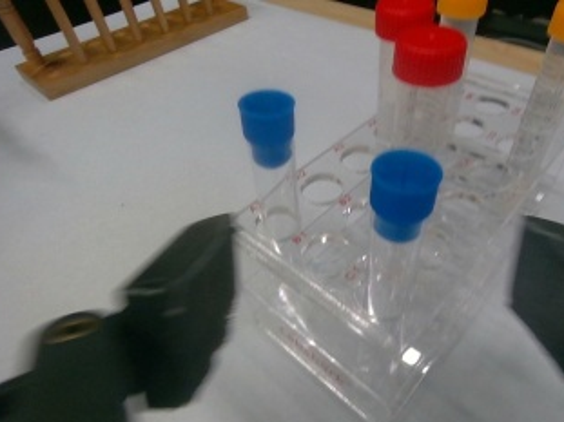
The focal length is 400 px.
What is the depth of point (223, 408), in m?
0.167
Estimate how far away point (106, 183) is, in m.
0.275
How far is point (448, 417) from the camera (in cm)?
16.2
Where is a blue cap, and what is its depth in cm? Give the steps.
Position in the image: (267, 104)
Endpoints: (266, 89), (266, 167)
Apparent size = 167 - 89 = 78 px
Real size ≈ 2.3 cm
Depth = focal length × real size / apparent size = 400 × 2.3 / 78 = 11.8 cm
